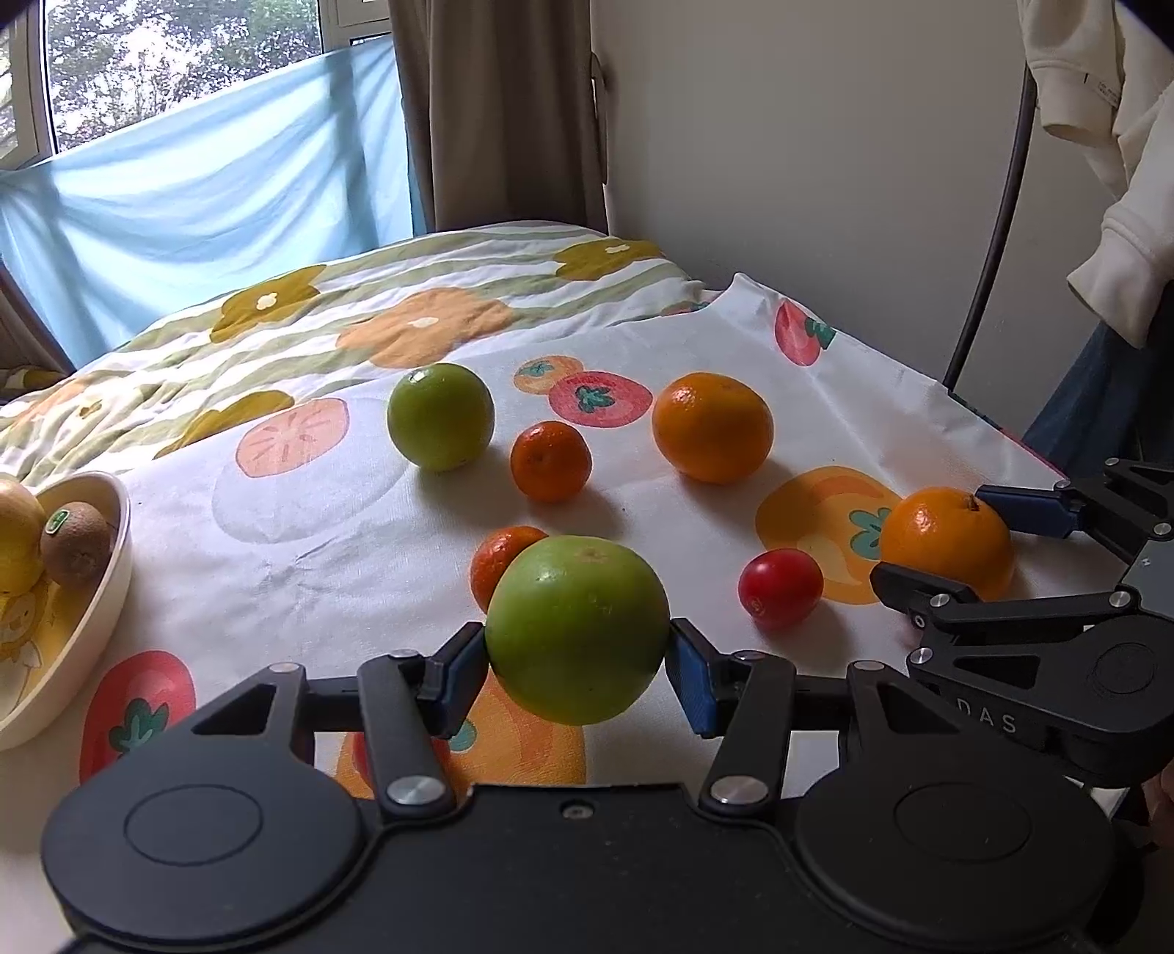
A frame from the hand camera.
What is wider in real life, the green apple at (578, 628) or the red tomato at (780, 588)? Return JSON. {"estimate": "green apple"}
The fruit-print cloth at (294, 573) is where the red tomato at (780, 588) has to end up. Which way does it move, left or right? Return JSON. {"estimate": "left"}
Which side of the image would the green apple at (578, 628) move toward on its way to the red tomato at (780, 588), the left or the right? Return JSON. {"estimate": "right"}
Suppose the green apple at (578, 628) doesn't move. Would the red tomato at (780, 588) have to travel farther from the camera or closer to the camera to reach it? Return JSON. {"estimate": "closer"}
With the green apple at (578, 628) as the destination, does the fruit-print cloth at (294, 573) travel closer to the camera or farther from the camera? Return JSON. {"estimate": "closer"}
